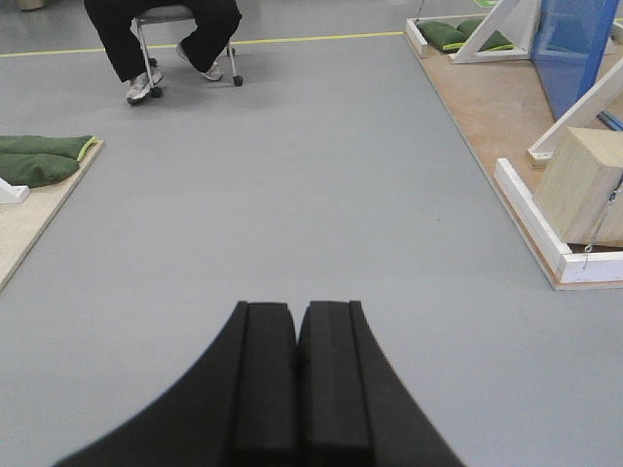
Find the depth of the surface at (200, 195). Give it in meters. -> around 1.806 meters
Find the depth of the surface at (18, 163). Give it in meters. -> around 1.891 meters
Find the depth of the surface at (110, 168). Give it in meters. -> around 2.008 meters
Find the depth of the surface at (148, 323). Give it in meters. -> around 1.293 meters
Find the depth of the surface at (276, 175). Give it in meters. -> around 1.886 meters
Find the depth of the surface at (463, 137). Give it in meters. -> around 2.026 meters
